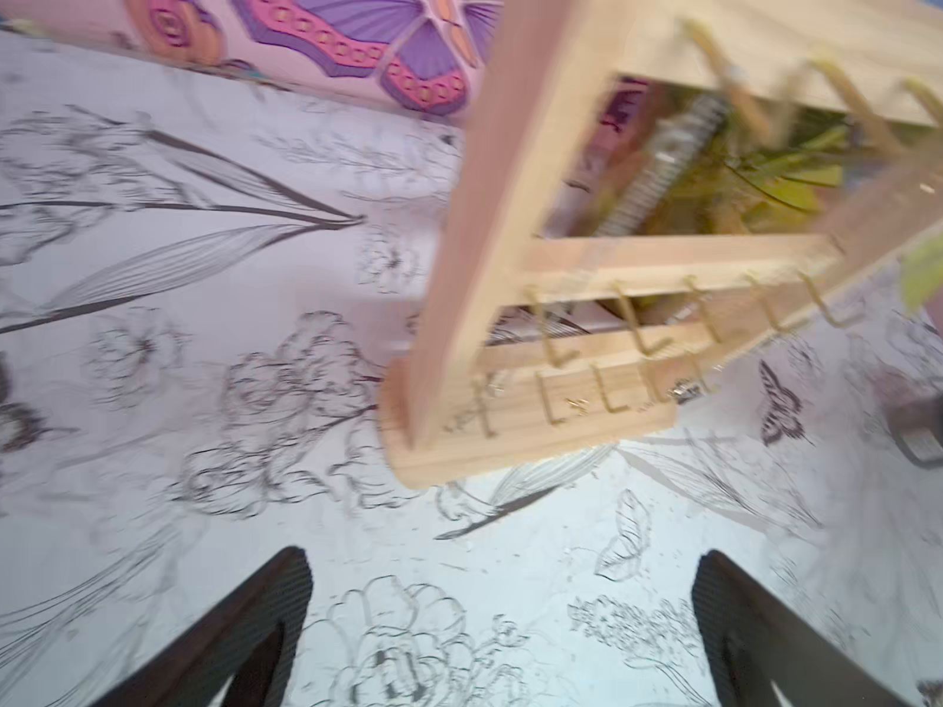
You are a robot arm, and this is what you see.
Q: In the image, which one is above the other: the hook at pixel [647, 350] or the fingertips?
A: The hook at pixel [647, 350] appears above the fingertips in the image.
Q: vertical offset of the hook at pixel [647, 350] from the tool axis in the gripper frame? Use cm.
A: The TCP, moving up or down in the gripper's own frame to center on the hook at pixel [647, 350], needs to go 3.1 cm down.
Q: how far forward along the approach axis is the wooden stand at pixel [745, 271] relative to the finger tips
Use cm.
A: Something like 12.0 cm.
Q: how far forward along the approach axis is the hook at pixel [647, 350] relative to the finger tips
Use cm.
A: Something like 16.9 cm.
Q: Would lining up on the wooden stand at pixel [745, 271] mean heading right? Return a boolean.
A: true
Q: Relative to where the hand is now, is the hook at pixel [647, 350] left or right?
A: right
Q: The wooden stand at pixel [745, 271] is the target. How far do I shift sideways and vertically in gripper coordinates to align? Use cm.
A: It's 11.4 cm right and 3.3 cm up in the gripper's frame.
